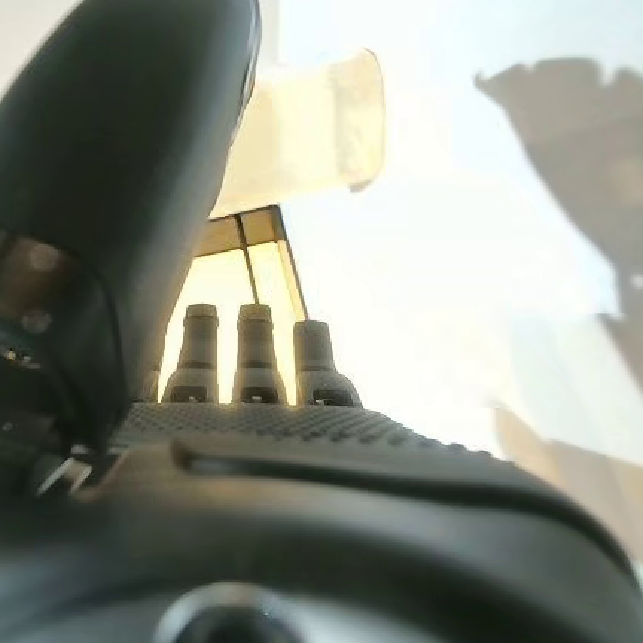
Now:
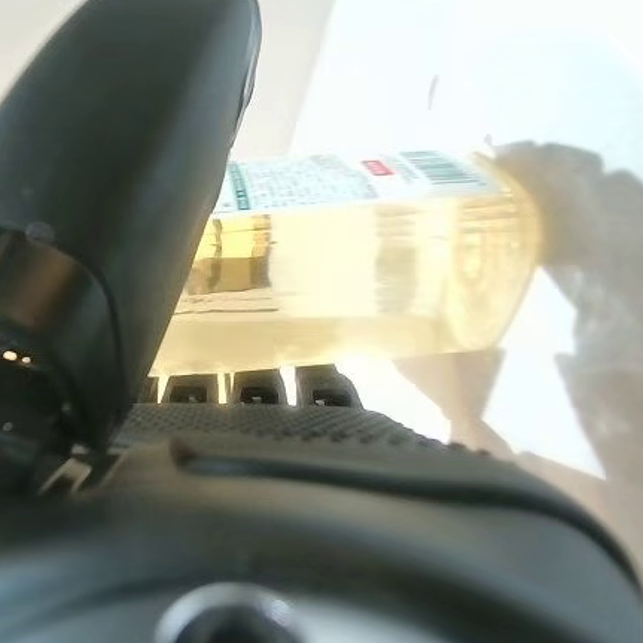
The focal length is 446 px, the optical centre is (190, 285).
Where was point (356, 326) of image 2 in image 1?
[284, 177]
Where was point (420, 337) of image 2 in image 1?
[326, 177]
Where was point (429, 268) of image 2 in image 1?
[322, 131]
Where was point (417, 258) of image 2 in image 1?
[313, 126]
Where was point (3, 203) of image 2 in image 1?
on the gripper
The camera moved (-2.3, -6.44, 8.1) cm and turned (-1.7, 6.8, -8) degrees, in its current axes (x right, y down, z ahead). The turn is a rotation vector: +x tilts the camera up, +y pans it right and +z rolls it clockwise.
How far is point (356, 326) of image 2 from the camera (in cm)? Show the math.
Same point in image 1: (284, 177)
Lens distortion: small
Without the rotation = (284, 177) rotated by (1.7, -6.8, 8) degrees = (245, 176)
Parallax in y = 176 − 326 = -150 px
Pixels from centre = 176 − 285 = -109 px
Depth = (focal length × move down − pixels from centre × move ahead) ÷ parallax = (446 × (-6.44) − (-109) × 8.1) ÷ (-150) = (-2872.24 − (-882.9)) ÷ (-150) = -1989.34 ÷ (-150) = 13.3 cm
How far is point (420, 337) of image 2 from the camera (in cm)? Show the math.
Same point in image 1: (326, 177)
Lens distortion: small
Without the rotation = (326, 177) rotated by (1.7, -6.8, 8) degrees = (285, 182)
Parallax in y = 182 − 337 = -155 px
Pixels from centre = 182 − 285 = -103 px
Depth = (focal length × move down − pixels from centre × move ahead) ÷ parallax = (446 × (-6.44) − (-103) × 8.1) ÷ (-155) = (-2872.24 − (-834.3)) ÷ (-155) = -2037.94 ÷ (-155) = 13.1 cm
